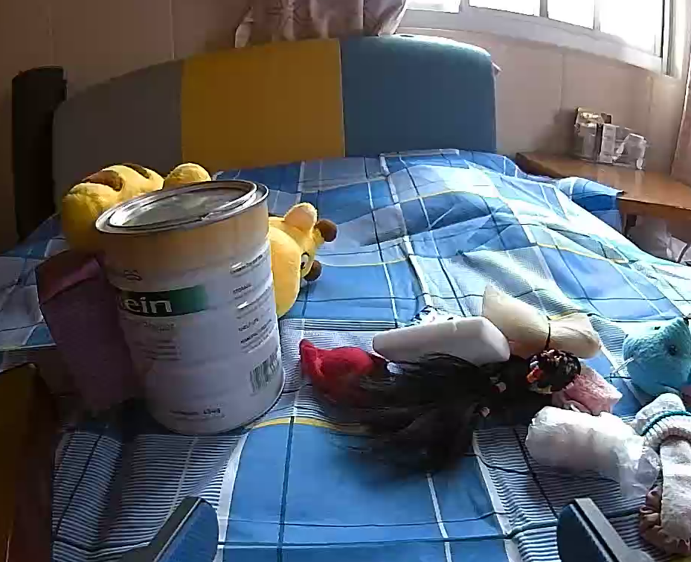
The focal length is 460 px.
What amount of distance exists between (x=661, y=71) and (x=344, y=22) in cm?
119.8

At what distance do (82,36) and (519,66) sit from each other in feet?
4.342

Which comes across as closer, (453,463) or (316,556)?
(316,556)

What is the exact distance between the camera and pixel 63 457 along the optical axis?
0.299 metres

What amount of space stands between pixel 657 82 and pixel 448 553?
1.758 metres

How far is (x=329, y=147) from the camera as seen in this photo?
1.016 metres

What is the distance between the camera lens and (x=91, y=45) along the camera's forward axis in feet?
3.528

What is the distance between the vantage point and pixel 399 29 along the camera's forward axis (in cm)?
122.8

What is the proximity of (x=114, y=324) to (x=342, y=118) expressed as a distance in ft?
2.640

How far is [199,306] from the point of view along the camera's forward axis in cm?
28.3

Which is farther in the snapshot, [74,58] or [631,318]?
[74,58]

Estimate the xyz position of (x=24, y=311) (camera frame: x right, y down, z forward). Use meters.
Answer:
(-0.473, 0.019, 0.551)

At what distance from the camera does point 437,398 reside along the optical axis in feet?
1.043

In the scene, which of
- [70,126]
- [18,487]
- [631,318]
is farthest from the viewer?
[70,126]

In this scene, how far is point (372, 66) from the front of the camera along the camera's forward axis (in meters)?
1.000

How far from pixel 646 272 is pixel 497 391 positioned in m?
0.428

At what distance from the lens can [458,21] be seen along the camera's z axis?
123.9cm

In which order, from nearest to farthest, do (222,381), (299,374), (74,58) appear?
(222,381) < (299,374) < (74,58)

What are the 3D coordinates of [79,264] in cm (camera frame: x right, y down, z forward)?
(-22.1, -2.3, 33.7)

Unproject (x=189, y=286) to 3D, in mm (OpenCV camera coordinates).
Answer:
(-98, 1, 277)

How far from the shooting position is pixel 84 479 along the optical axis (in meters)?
0.282

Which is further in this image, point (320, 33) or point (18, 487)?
point (320, 33)

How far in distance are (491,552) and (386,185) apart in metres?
0.672
